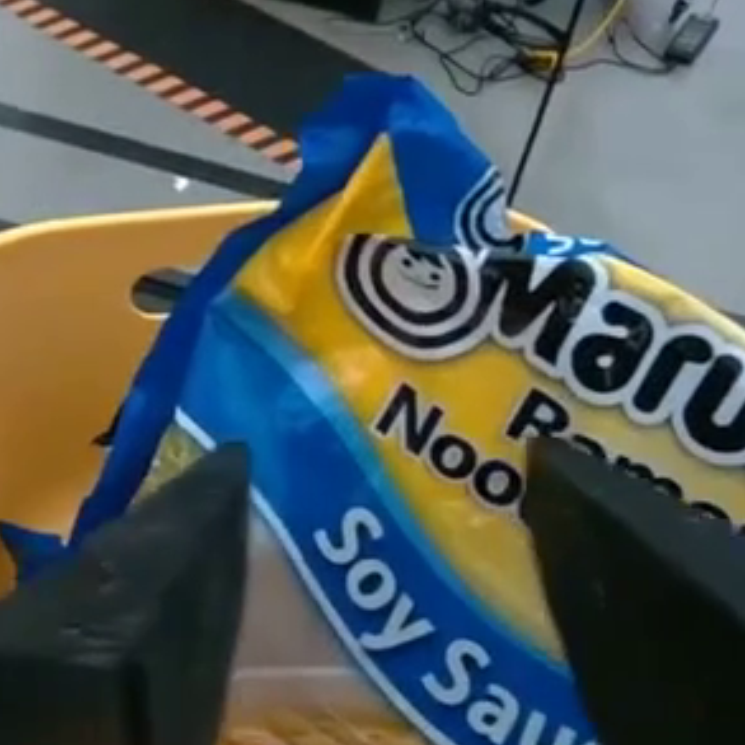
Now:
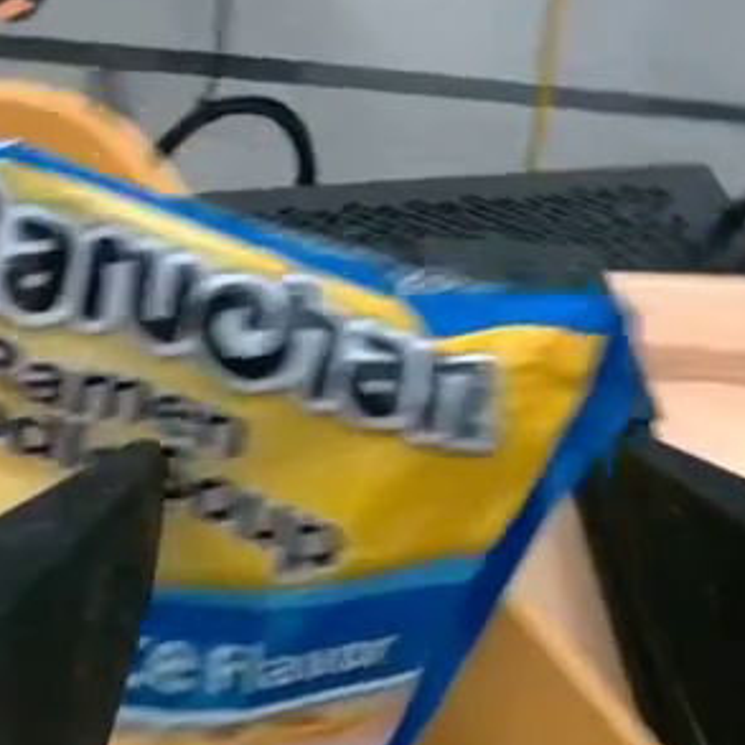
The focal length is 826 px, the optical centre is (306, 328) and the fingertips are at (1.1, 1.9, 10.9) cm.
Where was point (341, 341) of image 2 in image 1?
out of view
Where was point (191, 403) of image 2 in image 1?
[723, 516]
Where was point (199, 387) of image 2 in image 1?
[738, 502]
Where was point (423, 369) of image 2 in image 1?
out of view
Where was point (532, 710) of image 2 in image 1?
out of view
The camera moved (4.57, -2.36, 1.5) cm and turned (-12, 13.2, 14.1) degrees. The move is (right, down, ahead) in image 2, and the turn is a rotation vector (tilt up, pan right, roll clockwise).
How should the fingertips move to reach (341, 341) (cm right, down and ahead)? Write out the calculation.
Match in image 1: out of view, so can't triangulate
Estimated depth ≈ 10.2 cm
Right of the camera = (x − centre x) × depth / focal length = (341 − 306) × 10.2 / 826 = 0.4 cm
Down from the camera = (y − centre y) × depth / focal length = (341 − 328) × 10.2 / 826 = 0.2 cm
From the fingertips = (right, down, depth) − fingertips = (0.4, 0.2, 10.2) − (1.1, 1.9, 10.9) = (-0.7, -1.7, -0.7) cm
Between the fingers? no
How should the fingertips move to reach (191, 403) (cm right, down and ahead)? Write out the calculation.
Match in image 1: (723, 516)
Lens distortion: small
With the camera's turn undone = (723, 516) rotated by (12, -13.2, -14.1) degrees = (512, 258)
Disparity in x = 512 − 191 = 321 px
Pixels from centre = 512 − 306 = 206 px
Depth = (focal length × move right − pixels from centre × move ahead) / disparity = (826 × 4.57 − 206 × 1.5) / 321 = (3774.82 − 309) / 321 = 3465.82 / 321 = 10.8 cm
Right of the camera = (x − centre x) × depth / focal length = (191 − 306) × 10.8 / 826 = -1.5 cm
Down from the camera = (y − centre y) × depth / focal length = (403 − 328) × 10.8 / 826 = 1.0 cm
From the fingertips = (right, down, depth) − fingertips = (-1.5, 1.0, 10.8) − (1.1, 1.9, 10.9) = (-2.6, -0.9, -0.1) cm
Between the fingers? maybe
